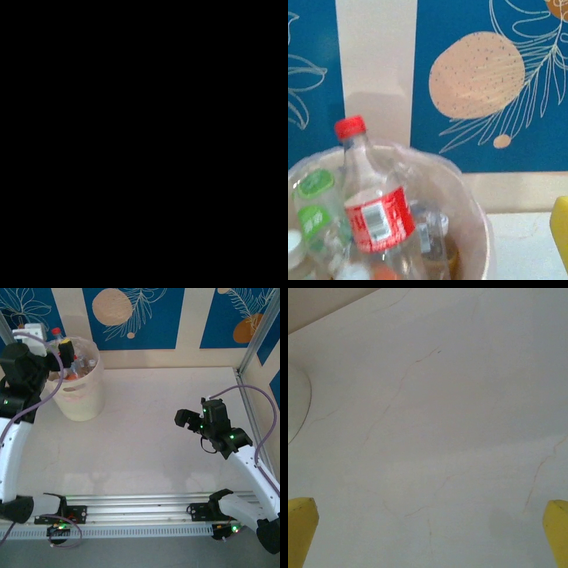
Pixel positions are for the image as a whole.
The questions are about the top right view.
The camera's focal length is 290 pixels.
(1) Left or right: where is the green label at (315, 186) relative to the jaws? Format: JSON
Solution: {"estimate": "left"}
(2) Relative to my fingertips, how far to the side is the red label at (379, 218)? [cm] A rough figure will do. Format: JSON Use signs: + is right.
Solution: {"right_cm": -3}
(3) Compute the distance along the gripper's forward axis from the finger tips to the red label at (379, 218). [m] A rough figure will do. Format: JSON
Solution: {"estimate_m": 0.13}
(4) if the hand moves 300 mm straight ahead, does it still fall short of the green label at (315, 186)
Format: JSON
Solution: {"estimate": false}
